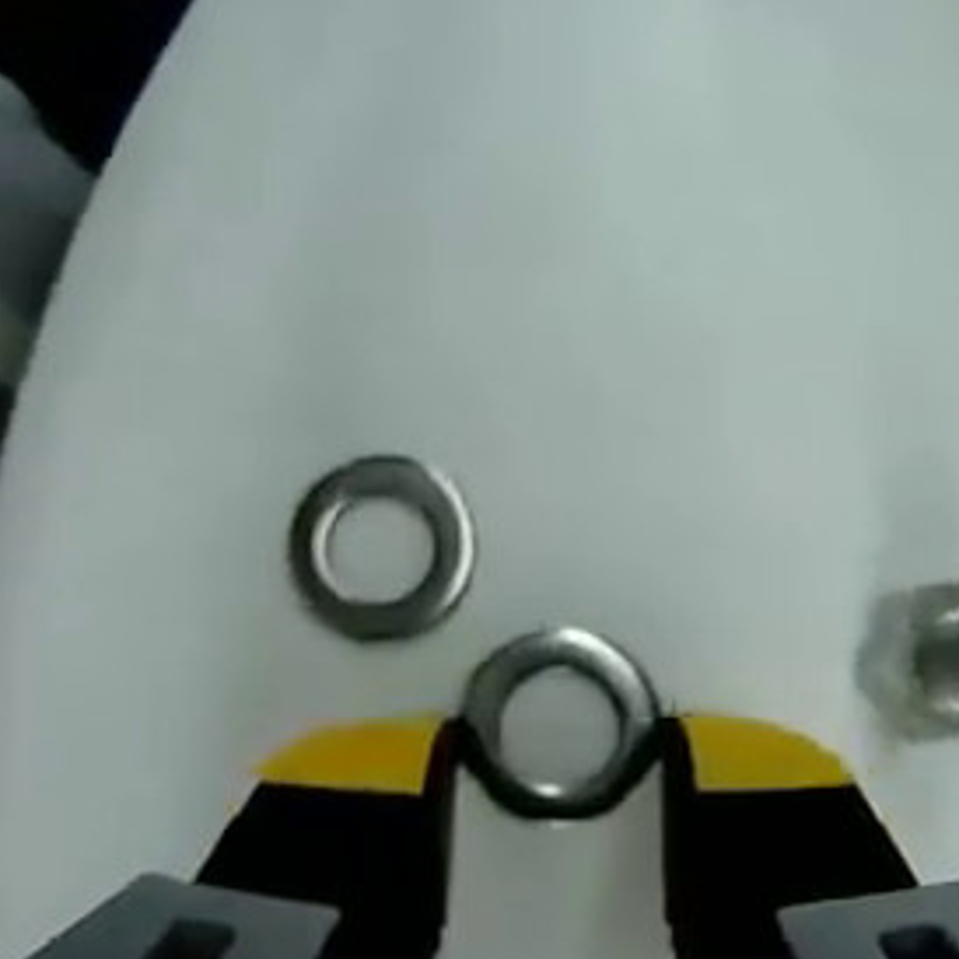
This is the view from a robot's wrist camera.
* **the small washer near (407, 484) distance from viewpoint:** 5.6 inches.
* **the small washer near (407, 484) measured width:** 1.4 inches.
